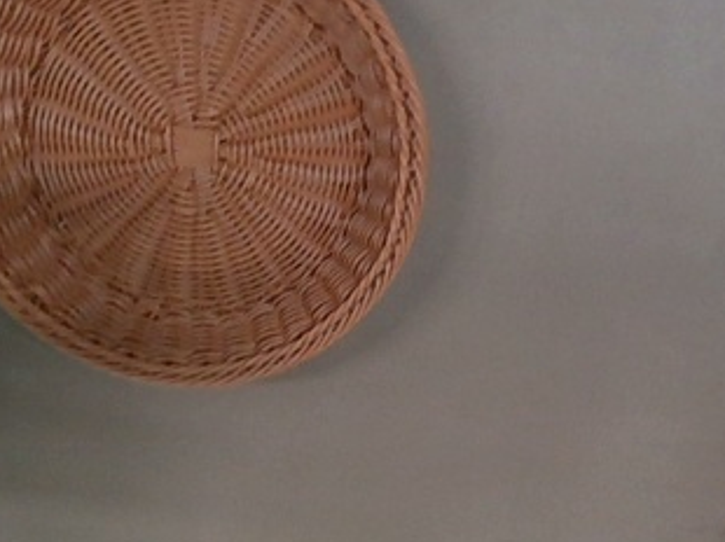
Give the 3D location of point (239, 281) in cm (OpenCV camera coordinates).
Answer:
(-8.0, 0.7, 61.0)

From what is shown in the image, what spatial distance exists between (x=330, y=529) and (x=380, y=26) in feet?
1.196

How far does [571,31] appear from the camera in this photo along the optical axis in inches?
22.65

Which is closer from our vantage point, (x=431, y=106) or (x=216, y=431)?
(x=431, y=106)

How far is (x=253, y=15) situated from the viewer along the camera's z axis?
56.8 cm

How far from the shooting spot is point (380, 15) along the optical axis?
525 mm

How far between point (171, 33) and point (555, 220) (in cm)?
27.5

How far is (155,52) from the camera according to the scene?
577mm

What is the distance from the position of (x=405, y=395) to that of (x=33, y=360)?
0.258 m

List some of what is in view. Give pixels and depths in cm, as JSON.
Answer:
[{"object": "basket", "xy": [178, 136], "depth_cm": 58.8}]

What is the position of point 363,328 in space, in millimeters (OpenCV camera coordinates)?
(2, 40, 632)

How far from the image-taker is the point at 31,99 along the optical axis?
58.7 cm

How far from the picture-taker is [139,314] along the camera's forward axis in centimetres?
61.0

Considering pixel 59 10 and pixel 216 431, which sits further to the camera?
pixel 216 431

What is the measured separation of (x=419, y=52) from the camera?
0.583 metres

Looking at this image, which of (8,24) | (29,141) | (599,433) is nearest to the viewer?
(8,24)

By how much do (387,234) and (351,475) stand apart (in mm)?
200

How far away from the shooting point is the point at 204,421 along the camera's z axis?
2.149ft
